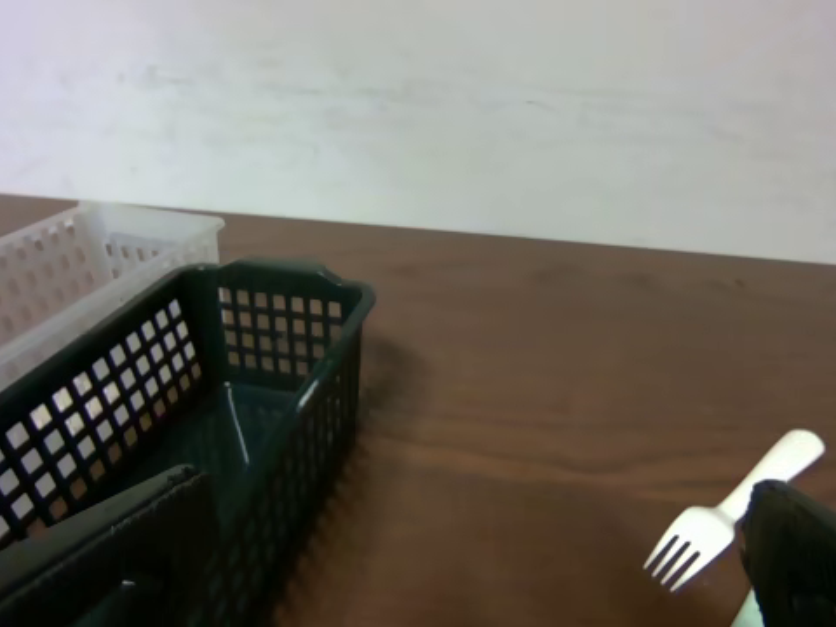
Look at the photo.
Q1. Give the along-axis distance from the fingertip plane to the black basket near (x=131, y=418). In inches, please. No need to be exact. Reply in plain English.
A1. That'd be 7 inches.

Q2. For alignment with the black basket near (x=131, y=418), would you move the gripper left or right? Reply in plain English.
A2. Left.

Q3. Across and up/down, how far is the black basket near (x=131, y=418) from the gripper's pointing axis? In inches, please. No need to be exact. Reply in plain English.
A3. You'd move 7 inches left and 4 inches down.

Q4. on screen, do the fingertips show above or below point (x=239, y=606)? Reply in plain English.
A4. The fingertips appear above point (x=239, y=606) in the photo.

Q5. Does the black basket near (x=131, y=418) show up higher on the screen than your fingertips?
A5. Yes.

